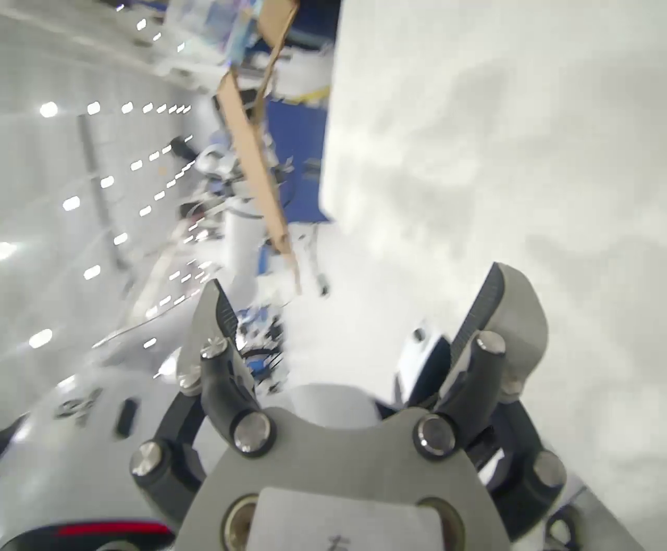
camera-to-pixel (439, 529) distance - 43 mm
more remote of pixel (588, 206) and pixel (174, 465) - pixel (588, 206)
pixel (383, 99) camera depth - 458 mm
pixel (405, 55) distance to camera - 399 mm
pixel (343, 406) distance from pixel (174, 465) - 480 mm
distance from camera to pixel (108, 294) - 4429 mm
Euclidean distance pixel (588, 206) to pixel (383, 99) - 385 mm
